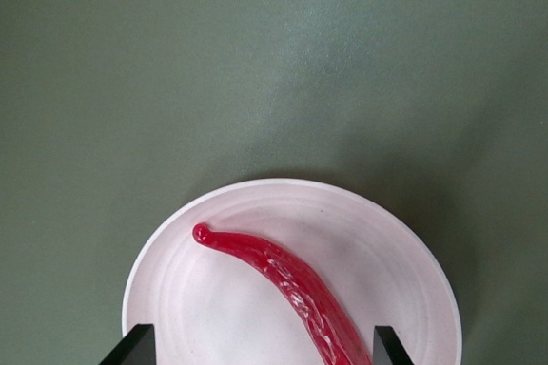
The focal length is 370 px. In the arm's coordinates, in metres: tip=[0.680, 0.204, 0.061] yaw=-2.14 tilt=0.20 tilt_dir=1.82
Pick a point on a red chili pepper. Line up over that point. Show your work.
Red chili pepper: at (296, 295)
Going straight down, the gripper lands at: (282, 283)
Gap right in the image: about 0.008 m
Gap up in the image: about -0.005 m
Image right, in the arm's axes = (cos(yaw), sin(yaw)) = (cos(-2.14), sin(-2.14)) = (-0.539, -0.842)
Image up, in the arm's axes = (-sin(yaw), cos(yaw)) = (0.842, -0.539)
Move = gap right * image right + gap up * image up = 0.008 * (-0.539, -0.842) + (-0.005) * (0.842, -0.539) = (-0.009, -0.004) m
New position = tip + move = (0.680, 0.204) + (-0.009, -0.004) = (0.671, 0.200) m
Length of the move = sqrt((-0.009)^2 + (-0.004)^2) = 0.010 m
Lined up before the move (within 0.02 m)? 0.010 < 0.02, so yes
